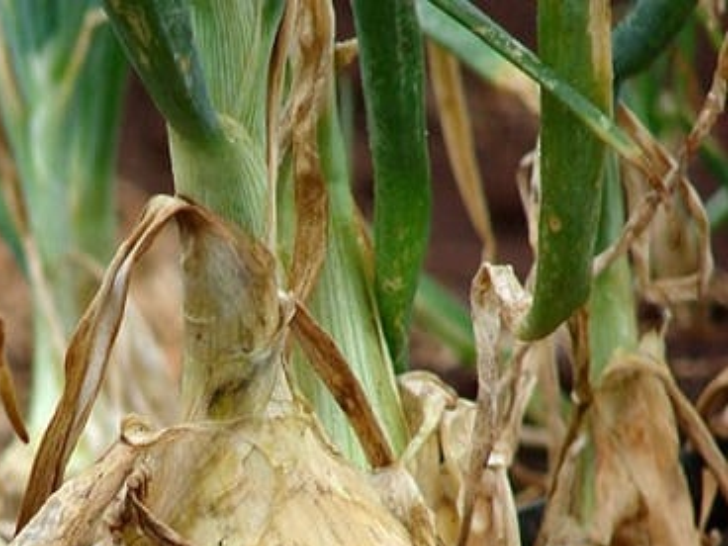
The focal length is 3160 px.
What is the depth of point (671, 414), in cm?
90.3
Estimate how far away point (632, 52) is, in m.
0.812
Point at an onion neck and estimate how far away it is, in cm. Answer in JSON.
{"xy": [228, 321], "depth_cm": 73.2}
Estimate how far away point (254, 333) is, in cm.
73.2
